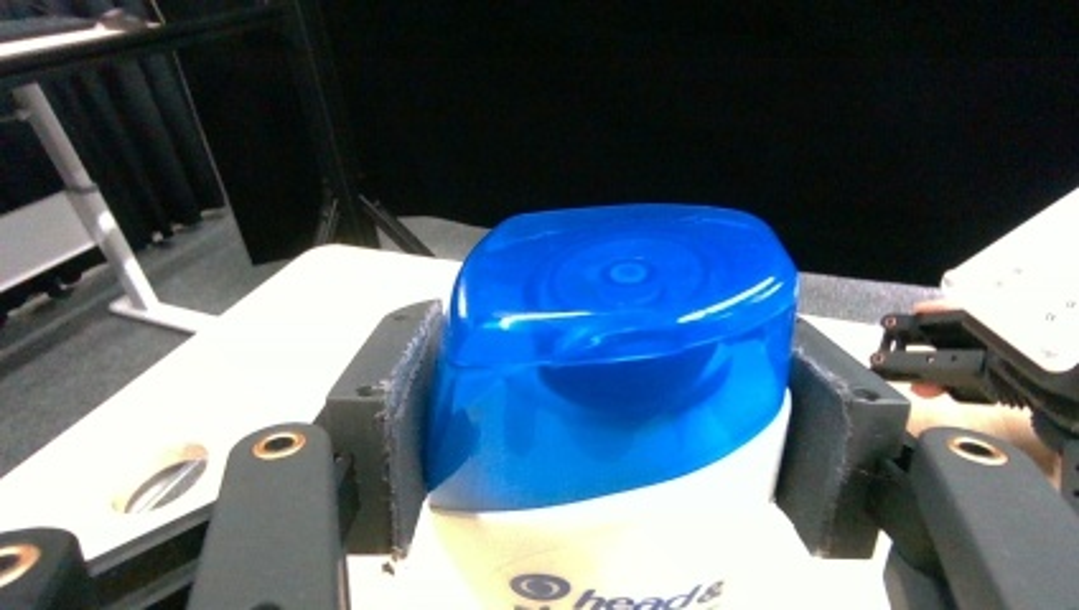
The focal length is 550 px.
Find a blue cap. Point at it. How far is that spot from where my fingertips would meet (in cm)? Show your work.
Where the fingertips would meet: pixel (586, 341), depth ≈ 11.4 cm
Blue cap: pixel (617, 354), depth ≈ 6.6 cm
Ahead = object depth - fingertip depth = 6.6 - 11.4 = -4.8 cm
Right of the fingertips ≈ 0.0 cm
Down from the fingertips ≈ -0.2 cm
Total distance = sqrt(ahead^2 + right^2 + down^2) = sqrt((-4.8)^2 + 0.0^2 + (-0.2)^2) = 4.8 cm
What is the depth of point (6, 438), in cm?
122.8
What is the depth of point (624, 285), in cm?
7.3
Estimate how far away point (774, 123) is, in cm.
106.0
